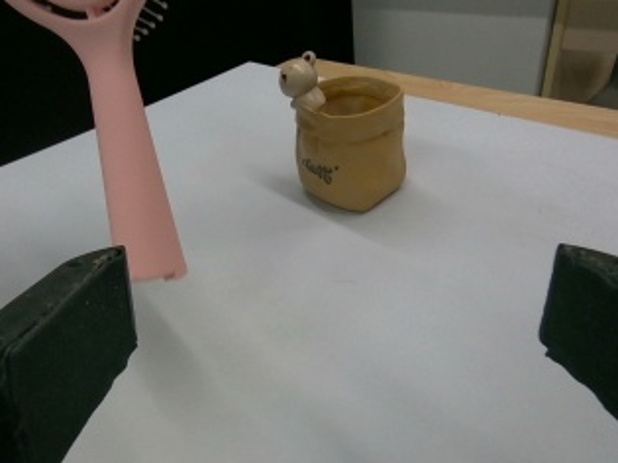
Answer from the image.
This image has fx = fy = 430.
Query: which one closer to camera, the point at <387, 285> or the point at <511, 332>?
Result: point at <511, 332>
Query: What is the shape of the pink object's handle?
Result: Long and straight, like a bar
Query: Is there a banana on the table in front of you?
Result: No, I don't see a banana on the table.
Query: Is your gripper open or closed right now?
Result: My gripper is open, with its two fingers wide apart.
